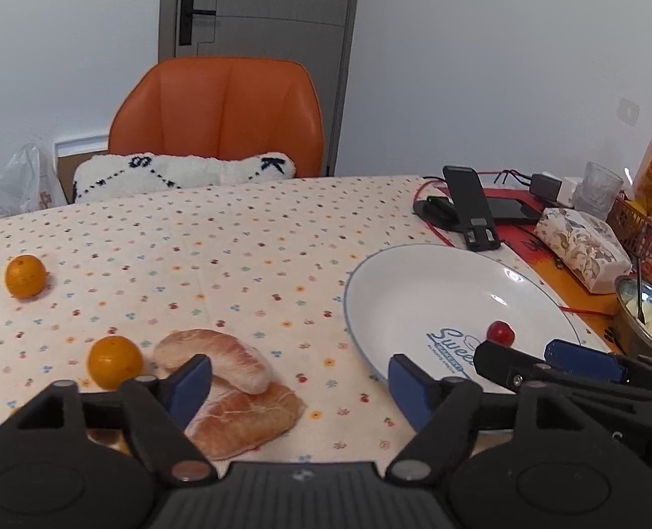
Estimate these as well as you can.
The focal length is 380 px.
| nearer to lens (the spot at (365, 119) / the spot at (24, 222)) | the spot at (24, 222) |
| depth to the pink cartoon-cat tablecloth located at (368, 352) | not in frame |
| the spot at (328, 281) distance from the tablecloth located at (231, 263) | 3.7 inches |
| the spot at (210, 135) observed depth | 30.4 inches |
